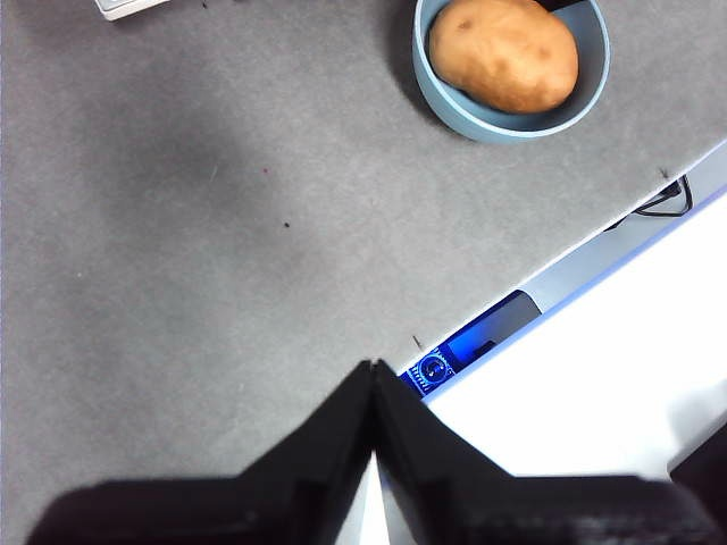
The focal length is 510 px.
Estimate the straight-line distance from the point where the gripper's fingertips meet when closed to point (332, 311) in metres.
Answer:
0.192

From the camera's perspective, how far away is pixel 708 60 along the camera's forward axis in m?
0.391

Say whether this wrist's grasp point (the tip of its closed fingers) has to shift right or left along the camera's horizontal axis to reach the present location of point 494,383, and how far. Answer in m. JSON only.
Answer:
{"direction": "right", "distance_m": 0.077}

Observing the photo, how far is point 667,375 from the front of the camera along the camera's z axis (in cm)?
34.8

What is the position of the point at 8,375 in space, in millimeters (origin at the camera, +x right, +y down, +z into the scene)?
(-195, 55, 278)

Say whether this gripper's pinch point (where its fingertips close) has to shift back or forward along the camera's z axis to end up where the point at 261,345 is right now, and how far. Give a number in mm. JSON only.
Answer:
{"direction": "forward", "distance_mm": 180}

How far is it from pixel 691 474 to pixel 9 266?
0.438 m

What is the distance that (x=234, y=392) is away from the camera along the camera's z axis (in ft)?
0.974

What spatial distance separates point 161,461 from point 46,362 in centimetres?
8.3

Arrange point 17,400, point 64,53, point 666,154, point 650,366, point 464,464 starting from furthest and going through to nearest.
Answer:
point 666,154 → point 650,366 → point 64,53 → point 17,400 → point 464,464

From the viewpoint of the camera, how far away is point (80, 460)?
0.913 feet

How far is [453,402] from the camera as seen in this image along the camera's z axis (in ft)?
1.057

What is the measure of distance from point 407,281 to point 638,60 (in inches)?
9.54

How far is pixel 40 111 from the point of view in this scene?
0.300 metres

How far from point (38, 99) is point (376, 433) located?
0.996 ft

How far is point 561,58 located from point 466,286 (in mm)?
146

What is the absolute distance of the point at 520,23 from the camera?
30.0cm

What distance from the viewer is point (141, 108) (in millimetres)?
311

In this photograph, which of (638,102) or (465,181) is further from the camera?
(638,102)

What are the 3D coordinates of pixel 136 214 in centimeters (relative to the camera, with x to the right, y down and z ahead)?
(-13.7, -3.5, 30.1)

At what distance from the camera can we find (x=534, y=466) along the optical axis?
325mm

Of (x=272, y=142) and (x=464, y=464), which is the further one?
(x=272, y=142)

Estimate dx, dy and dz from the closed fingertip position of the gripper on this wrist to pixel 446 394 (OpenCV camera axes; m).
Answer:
(0.046, 0.046, 0.199)

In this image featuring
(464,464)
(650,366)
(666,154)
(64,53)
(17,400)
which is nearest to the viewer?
(464,464)

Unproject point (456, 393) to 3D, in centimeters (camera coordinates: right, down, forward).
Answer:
(5.3, 7.5, 32.3)

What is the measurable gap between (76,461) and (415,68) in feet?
0.963

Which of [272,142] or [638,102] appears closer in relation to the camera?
[272,142]
